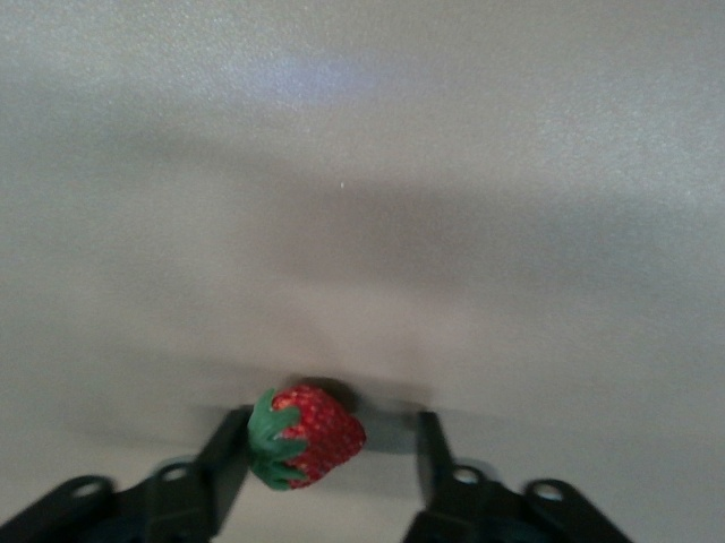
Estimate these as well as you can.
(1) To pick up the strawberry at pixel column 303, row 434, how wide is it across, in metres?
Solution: 0.031
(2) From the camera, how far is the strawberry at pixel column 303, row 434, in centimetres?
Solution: 12.7
